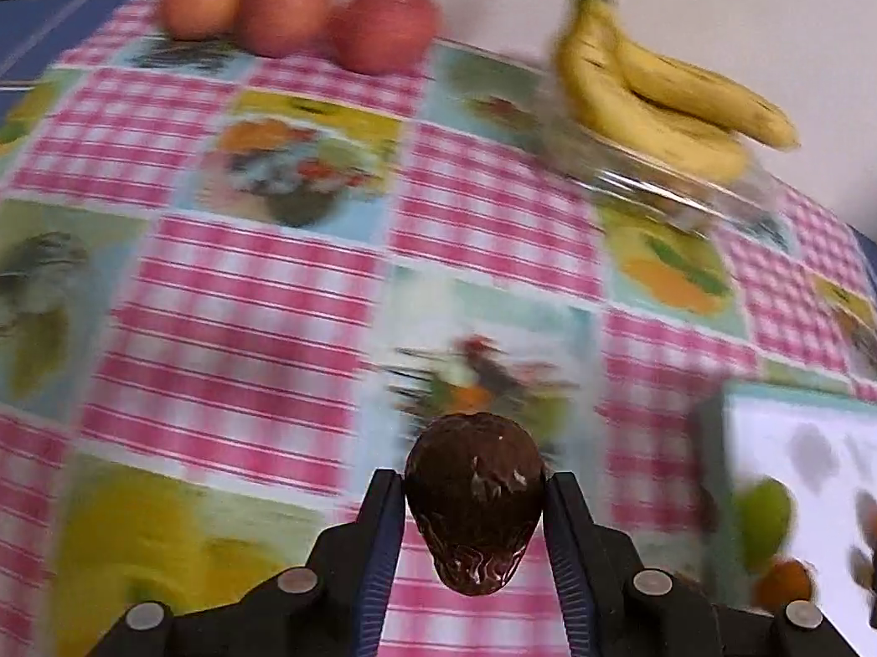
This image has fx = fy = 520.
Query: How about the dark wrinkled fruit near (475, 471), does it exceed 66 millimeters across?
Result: no
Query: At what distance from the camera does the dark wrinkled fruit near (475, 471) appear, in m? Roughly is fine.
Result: roughly 0.11 meters
